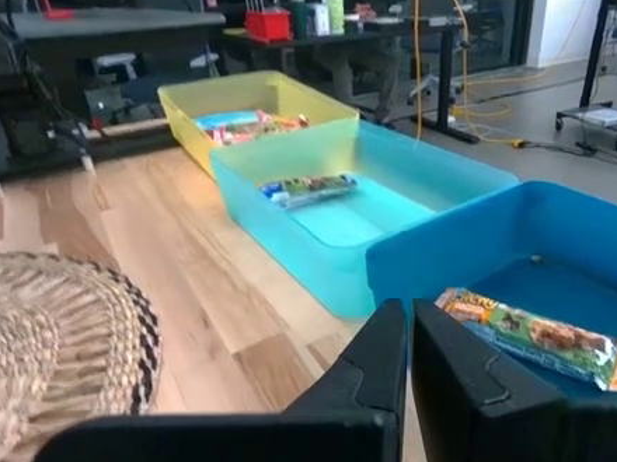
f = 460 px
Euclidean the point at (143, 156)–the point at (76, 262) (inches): 11
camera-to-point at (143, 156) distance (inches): 26
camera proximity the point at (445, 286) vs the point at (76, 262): point at (445, 286)
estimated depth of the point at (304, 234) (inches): 13
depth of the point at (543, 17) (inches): 182
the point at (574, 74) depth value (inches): 181
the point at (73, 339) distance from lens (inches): 13
